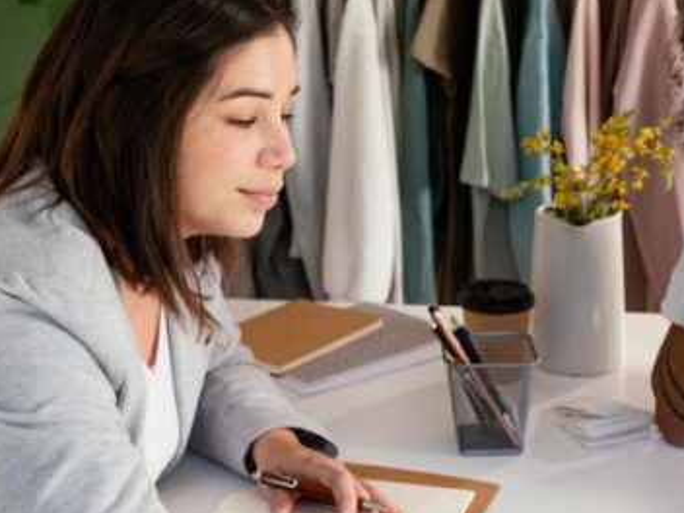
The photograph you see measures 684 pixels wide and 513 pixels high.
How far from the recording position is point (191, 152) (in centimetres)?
121

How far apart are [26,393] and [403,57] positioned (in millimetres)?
1637

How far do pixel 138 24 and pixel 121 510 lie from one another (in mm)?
405

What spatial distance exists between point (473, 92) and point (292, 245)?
0.47 m

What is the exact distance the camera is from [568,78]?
2.47m

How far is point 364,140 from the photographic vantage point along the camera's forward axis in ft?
8.27

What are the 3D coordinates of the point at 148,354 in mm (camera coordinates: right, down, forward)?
(-183, 93, 1329)

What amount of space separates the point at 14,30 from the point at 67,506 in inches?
85.7

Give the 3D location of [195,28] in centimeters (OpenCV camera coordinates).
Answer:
(-12, -19, 118)

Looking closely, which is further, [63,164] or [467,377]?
[467,377]

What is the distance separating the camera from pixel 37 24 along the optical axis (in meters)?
3.04

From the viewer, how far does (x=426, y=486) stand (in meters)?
1.34

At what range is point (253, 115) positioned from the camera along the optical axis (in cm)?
122

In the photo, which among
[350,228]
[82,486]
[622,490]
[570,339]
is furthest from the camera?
[350,228]

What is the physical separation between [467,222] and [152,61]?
156 cm

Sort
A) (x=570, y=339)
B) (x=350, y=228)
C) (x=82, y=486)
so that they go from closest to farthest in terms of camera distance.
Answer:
(x=82, y=486) < (x=570, y=339) < (x=350, y=228)

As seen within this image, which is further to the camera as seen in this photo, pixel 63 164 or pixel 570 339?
pixel 570 339

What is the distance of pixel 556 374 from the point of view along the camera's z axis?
163 cm

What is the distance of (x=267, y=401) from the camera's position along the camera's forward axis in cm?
146

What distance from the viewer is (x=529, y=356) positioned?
4.77ft

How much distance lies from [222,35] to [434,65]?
133cm

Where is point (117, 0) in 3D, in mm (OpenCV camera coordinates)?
(-189, -216, 1187)

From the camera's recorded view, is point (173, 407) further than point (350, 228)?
No
